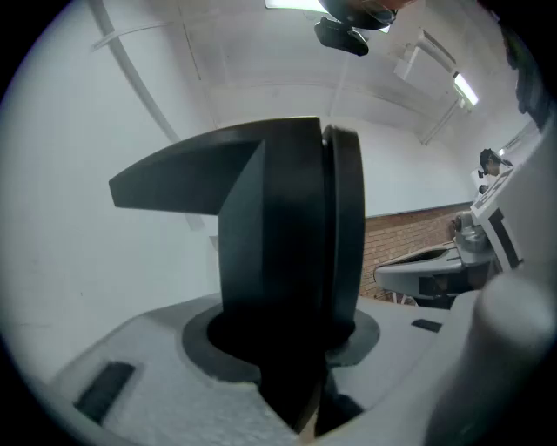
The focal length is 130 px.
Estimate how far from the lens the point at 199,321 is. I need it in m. 0.05 m
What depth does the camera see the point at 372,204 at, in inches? 53 in
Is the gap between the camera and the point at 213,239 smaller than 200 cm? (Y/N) Y
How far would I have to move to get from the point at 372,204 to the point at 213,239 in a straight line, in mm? 1787 mm
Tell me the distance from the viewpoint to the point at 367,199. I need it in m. 1.35 m
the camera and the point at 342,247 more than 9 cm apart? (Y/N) N
